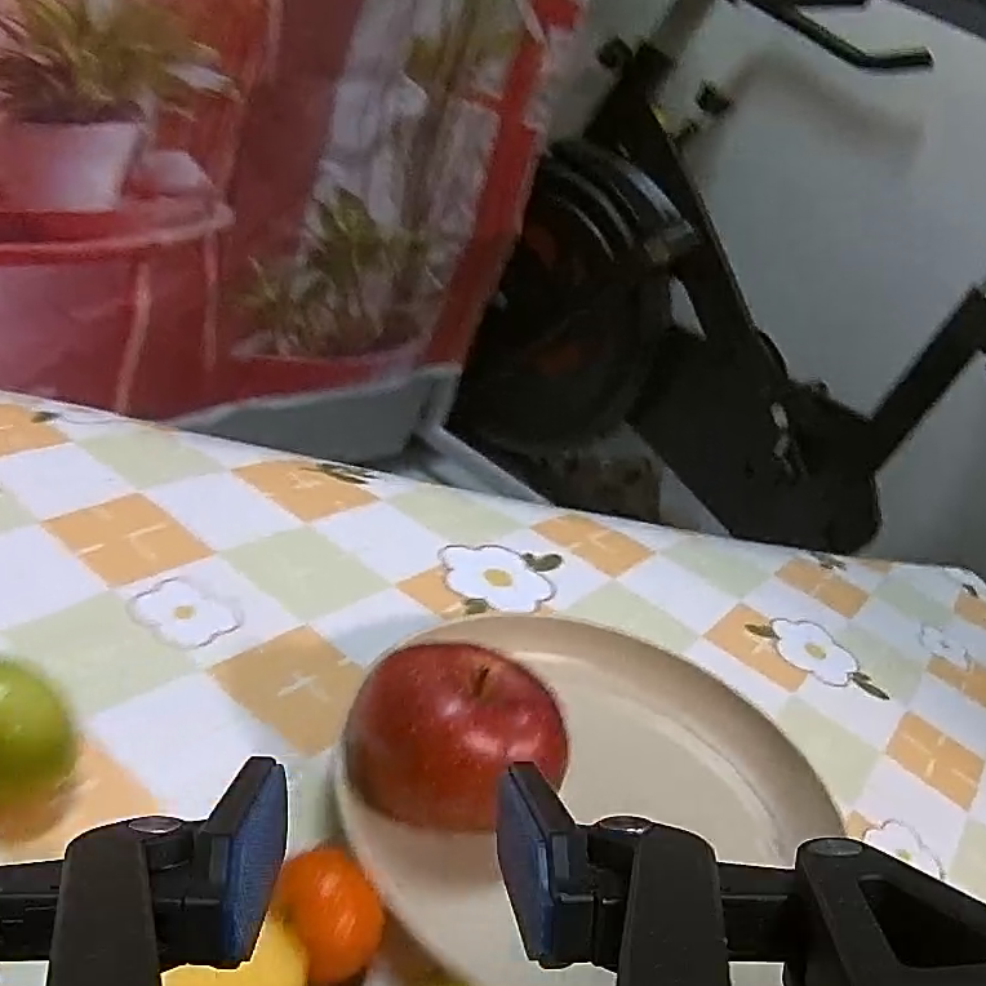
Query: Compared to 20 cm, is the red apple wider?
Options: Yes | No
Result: No
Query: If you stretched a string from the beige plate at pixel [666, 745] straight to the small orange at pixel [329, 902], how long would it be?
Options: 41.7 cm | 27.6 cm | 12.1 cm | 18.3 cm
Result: 18.3 cm
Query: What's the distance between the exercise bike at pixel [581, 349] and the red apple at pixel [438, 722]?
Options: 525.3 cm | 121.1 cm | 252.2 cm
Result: 121.1 cm
